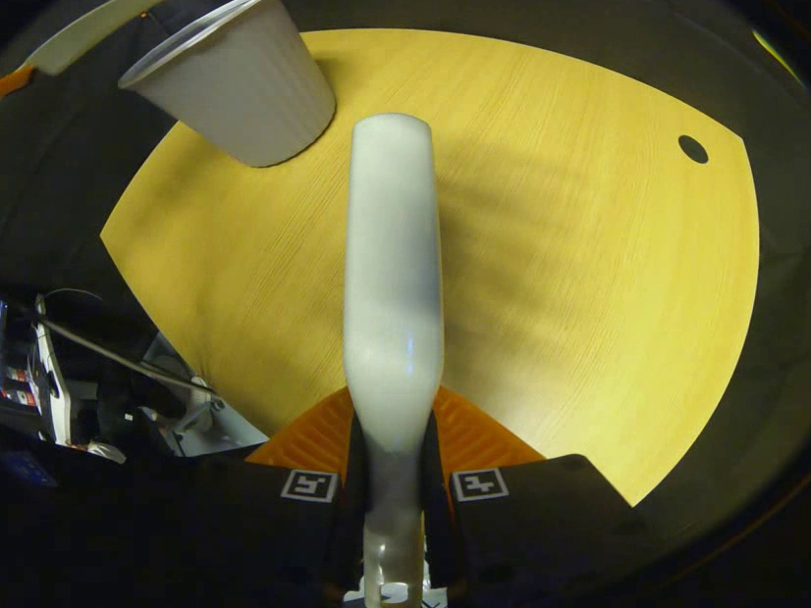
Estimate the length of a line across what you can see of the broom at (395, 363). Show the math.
Real size ≈ 3.1 cm
Edge pixels: (344, 363), (442, 363)
Apparent size = 442 − 344 = 98 px
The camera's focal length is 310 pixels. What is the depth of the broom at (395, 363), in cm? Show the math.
Distance = focal length × real size ÷ apparent size = 310 × 3.1 ÷ 98 = 9.8 cm
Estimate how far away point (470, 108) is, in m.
0.270
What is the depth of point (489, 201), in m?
0.252
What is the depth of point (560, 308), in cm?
22.8
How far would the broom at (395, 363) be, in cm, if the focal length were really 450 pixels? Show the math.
Distance = focal length × real size ÷ apparent size = 450 × 3.1 ÷ 98 = 14.2 cm
